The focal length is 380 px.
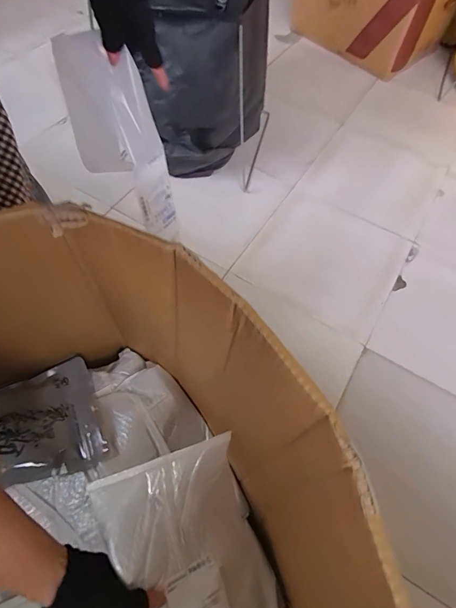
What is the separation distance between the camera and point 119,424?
2.064 feet

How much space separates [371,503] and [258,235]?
113.9cm

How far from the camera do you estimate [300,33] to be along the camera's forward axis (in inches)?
77.14

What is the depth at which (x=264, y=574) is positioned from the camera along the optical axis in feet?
1.821

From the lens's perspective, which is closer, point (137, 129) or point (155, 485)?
point (155, 485)

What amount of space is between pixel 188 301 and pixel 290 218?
103.5 centimetres

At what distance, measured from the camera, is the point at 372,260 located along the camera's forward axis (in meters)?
1.310

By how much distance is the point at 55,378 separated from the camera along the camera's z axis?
25.70 inches

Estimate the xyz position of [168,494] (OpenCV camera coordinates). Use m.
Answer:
(-0.077, 0.247, 0.495)

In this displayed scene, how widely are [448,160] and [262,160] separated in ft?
2.568

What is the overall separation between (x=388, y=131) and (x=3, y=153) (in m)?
1.600

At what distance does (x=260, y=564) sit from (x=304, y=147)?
148.9cm

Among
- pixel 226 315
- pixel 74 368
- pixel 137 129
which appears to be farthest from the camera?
pixel 74 368

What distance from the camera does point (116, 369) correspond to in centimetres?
68.7

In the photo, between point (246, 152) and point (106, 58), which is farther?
point (246, 152)

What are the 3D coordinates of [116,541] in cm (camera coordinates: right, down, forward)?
(-12.9, 27.6, 44.4)

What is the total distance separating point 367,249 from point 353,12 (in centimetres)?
122.9

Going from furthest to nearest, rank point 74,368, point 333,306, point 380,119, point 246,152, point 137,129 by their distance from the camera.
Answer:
point 380,119
point 246,152
point 333,306
point 74,368
point 137,129

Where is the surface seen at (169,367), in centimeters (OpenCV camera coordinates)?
(-10.3, 11.1, 67.1)

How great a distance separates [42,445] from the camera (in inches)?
23.42

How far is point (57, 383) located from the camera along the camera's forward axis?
64.5 cm

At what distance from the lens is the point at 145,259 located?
1.323 feet

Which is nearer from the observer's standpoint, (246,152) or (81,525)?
(81,525)
